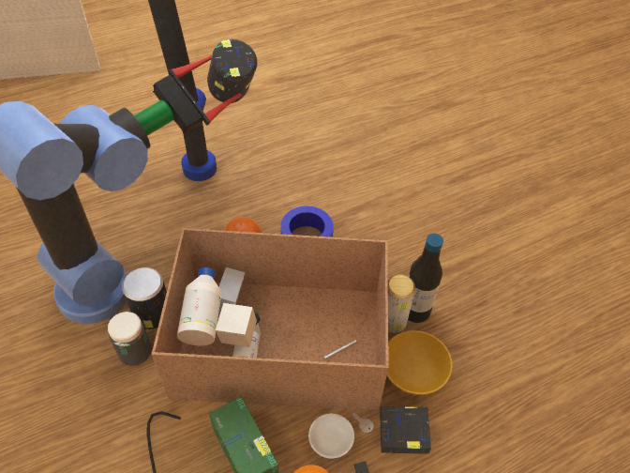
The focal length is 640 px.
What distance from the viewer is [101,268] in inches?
46.71

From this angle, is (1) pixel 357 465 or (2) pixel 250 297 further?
(2) pixel 250 297

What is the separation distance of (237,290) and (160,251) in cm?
25.1

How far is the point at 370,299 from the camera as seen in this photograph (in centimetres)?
130.7

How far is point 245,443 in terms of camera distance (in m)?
1.048

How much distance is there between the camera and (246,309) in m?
1.142

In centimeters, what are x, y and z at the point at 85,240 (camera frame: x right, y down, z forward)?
(-40.1, 0.7, 114.3)

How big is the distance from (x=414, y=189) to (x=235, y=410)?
0.688m

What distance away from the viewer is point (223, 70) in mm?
1156

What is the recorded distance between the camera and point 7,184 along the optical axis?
148.6cm

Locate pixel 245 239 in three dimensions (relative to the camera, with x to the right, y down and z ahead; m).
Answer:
(-0.130, 0.006, 1.209)

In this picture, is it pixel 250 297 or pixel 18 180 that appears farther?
pixel 250 297

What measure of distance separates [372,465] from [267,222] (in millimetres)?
573

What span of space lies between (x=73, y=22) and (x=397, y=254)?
3.251ft

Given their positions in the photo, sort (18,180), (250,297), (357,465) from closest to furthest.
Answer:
(18,180)
(357,465)
(250,297)

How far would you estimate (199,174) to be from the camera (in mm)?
1481

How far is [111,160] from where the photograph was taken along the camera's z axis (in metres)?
1.084

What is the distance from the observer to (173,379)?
1.108 metres

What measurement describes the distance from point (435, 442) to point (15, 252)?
931mm

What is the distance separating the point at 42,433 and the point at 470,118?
3.969ft

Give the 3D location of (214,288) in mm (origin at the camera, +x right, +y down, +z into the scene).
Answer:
(-178, 92, 1146)

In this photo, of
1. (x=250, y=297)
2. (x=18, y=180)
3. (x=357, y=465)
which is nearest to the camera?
(x=18, y=180)
